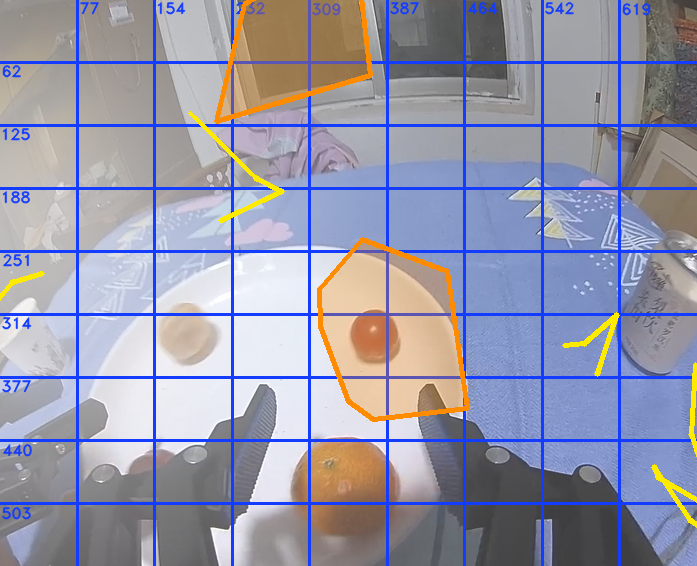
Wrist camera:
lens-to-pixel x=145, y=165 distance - 988 mm
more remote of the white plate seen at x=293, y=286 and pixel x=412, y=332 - the white plate seen at x=293, y=286
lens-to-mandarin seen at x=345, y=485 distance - 112 mm
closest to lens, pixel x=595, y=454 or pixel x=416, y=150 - pixel x=595, y=454
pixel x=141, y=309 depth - 310 mm
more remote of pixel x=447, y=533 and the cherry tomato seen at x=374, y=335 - the cherry tomato seen at x=374, y=335
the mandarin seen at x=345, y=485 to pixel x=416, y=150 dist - 1240 mm
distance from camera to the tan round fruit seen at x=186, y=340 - 212 mm
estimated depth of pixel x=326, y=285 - 260 mm
